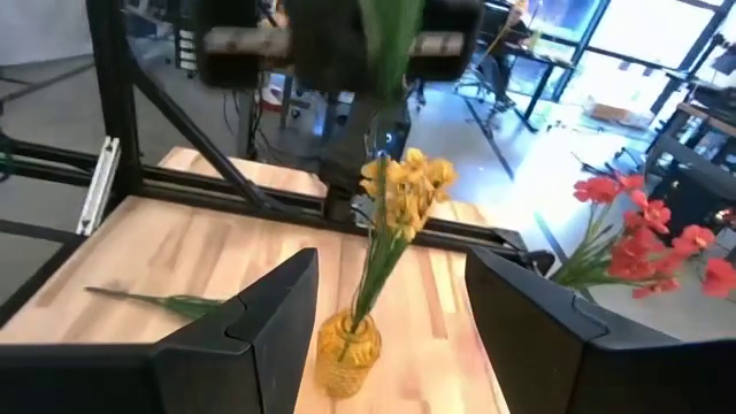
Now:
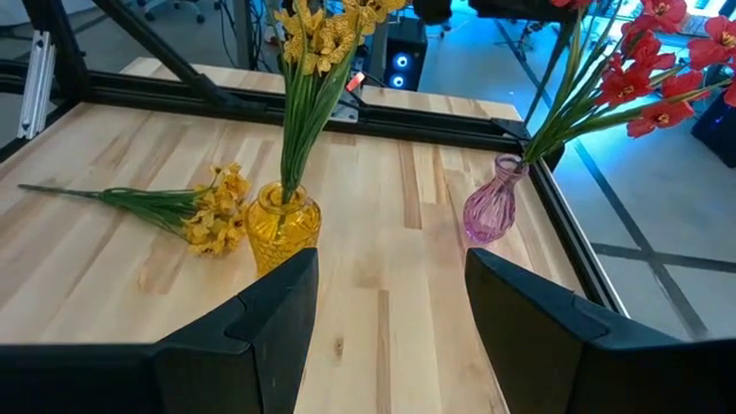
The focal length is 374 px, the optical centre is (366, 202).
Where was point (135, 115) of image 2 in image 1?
[181, 212]
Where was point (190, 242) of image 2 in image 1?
hidden
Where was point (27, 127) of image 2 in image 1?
[86, 223]
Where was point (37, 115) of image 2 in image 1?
[97, 212]
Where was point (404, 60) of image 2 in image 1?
[389, 137]
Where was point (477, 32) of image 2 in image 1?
[449, 109]
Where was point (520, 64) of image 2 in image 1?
[488, 142]
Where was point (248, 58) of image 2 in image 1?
[248, 130]
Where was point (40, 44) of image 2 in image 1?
[109, 149]
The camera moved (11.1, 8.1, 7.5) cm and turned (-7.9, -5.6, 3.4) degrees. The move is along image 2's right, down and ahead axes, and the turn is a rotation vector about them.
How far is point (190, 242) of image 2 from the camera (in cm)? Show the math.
Same point in image 1: hidden, so can't triangulate
Depth by eye ≈ 40.0 cm
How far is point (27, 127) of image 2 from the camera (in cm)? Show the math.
Same point in image 1: (86, 223)
Lens distortion: small
With the camera's turn undone = (86, 223) rotated by (7.9, 5.6, -3.4) degrees = (140, 186)
Parallax in x = 140 − 27 = 113 px
Pixels from centre = 140 − 366 = -226 px
Depth = (focal length × move right − pixels from centre × move ahead) / parallax = (374 × 11.1 − (-226) × 7.5) / 113 = (4151.4 − (-1695)) / 113 = 5846.4 / 113 = 51.7 cm
